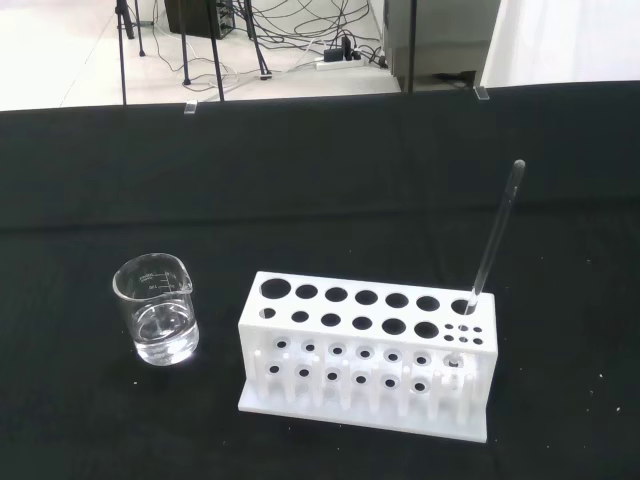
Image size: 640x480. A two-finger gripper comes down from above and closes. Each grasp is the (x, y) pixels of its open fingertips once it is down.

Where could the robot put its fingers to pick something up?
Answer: [[107, 308], [199, 281]]

